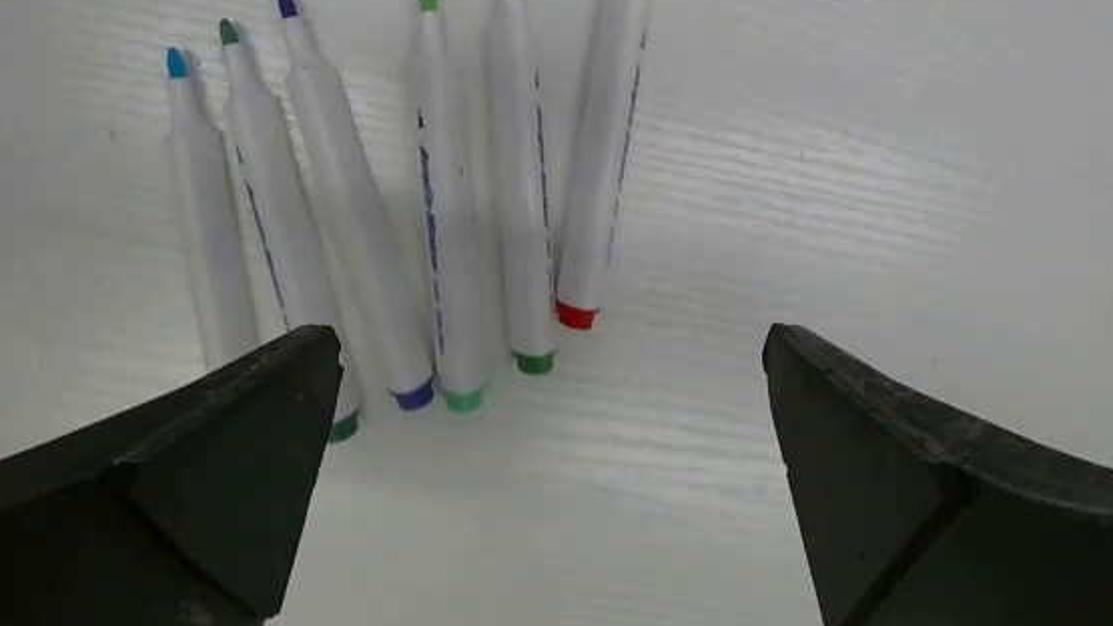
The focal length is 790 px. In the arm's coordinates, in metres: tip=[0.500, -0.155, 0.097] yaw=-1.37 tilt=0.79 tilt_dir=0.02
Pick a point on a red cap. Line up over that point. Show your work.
Red cap: at (572, 318)
Where the gripper would land: (514, 285)
Offset right in the picture: about 0.015 m
Offset up in the picture: about -0.009 m
Picture right, in the arm's axes = (cos(yaw), sin(yaw)) = (cos(-1.37), sin(-1.37)) = (0.199, -0.980)
Picture up, in the arm's axes = (-sin(yaw), cos(yaw)) = (0.980, 0.199)
Move = offset right * picture right + offset up * picture up = 0.015 * (0.199, -0.980) + (-0.009) * (0.980, 0.199) = (-0.006, -0.016) m
Target = tip + move = (0.500, -0.155) + (-0.006, -0.016) = (0.494, -0.171) m
Length of the move = sqrt((-0.006)^2 + (-0.016)^2) = 0.017 m
Lined up to begin with (within 0.02 m)? 0.017 < 0.02, so yes
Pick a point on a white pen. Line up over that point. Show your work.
White pen: at (257, 121)
Where the gripper would land: (514, 285)
Offset right in the picture: about -0.065 m
Offset up in the picture: about 0.045 m
Picture right, in the arm's axes = (cos(yaw), sin(yaw)) = (cos(-1.37), sin(-1.37)) = (0.199, -0.980)
Picture up, in the arm's axes = (-sin(yaw), cos(yaw)) = (0.980, 0.199)
Move = offset right * picture right + offset up * picture up = -0.065 * (0.199, -0.980) + 0.045 * (0.980, 0.199) = (0.031, 0.073) m
Target = tip + move = (0.500, -0.155) + (0.031, 0.073) = (0.531, -0.082) m
Length of the move = sqrt(0.031^2 + 0.073^2) = 0.079 m
Lined up to begin with (within 0.02 m)? 0.079 >= 0.02, so no
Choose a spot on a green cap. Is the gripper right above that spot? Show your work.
Green cap: at (532, 364)
Where the gripper would land: (514, 285)
Offset right in the picture: about 0.005 m
Offset up in the picture: about -0.022 m
Picture right, in the arm's axes = (cos(yaw), sin(yaw)) = (cos(-1.37), sin(-1.37)) = (0.199, -0.980)
Picture up, in the arm's axes = (-sin(yaw), cos(yaw)) = (0.980, 0.199)
Move = offset right * picture right + offset up * picture up = 0.005 * (0.199, -0.980) + (-0.022) * (0.980, 0.199) = (-0.021, -0.009) m
Target = tip + move = (0.500, -0.155) + (-0.021, -0.009) = (0.479, -0.164) m
Length of the move = sqrt((-0.021)^2 + (-0.009)^2) = 0.023 m
Lined up (within 0.02 m)? 0.023 >= 0.02, so no
